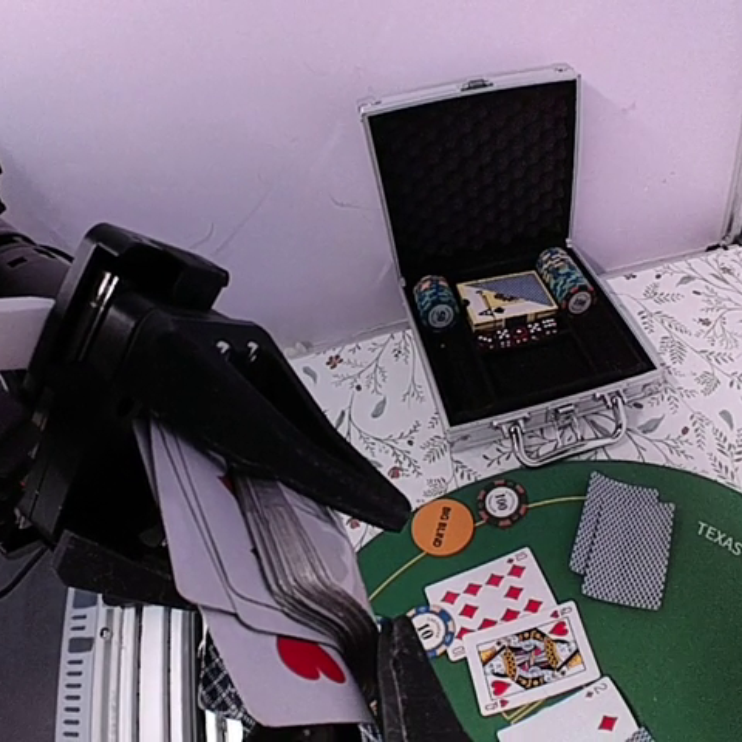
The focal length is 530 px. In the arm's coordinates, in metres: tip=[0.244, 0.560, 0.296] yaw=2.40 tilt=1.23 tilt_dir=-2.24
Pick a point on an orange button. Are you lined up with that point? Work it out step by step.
Orange button: pixel (444, 521)
Where the gripper would land if lowered straight down: (356, 638)
Gap right in the image ≈ 0.015 m
Gap up in the image ≈ 0.167 m
Image right, in the arm's axes = (cos(yaw), sin(yaw)) = (cos(2.40), sin(2.40)) = (-0.737, 0.675)
Image up, in the arm's axes = (-sin(yaw), cos(yaw)) = (-0.675, -0.737)
Move = gap right * image right + gap up * image up = 0.015 * (-0.737, 0.675) + 0.167 * (-0.675, -0.737) = (-0.124, -0.113) m
Goal = tip + move = (0.244, 0.560) + (-0.124, -0.113) = (0.120, 0.447) m
Distance to move = sqrt((-0.124)^2 + (-0.113)^2) = 0.168 m
Lined up (within 0.02 m)? 0.168 >= 0.02, so no
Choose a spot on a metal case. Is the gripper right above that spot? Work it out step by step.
Metal case: pixel (523, 424)
Where the gripper would land if lowered straight down: (356, 638)
Gap right in the image ≈ 0.091 m
Gap up in the image ≈ 0.232 m
Image right, in the arm's axes = (cos(yaw), sin(yaw)) = (cos(2.40), sin(2.40)) = (-0.737, 0.675)
Image up, in the arm's axes = (-sin(yaw), cos(yaw)) = (-0.675, -0.737)
Move = gap right * image right + gap up * image up = 0.091 * (-0.737, 0.675) + 0.232 * (-0.675, -0.737) = (-0.224, -0.110) m
Goal = tip + move = (0.244, 0.560) + (-0.224, -0.110) = (0.020, 0.450) m
Distance to move = sqrt((-0.224)^2 + (-0.110)^2) = 0.250 m
Lined up (within 0.02 m)? 0.250 >= 0.02, so no
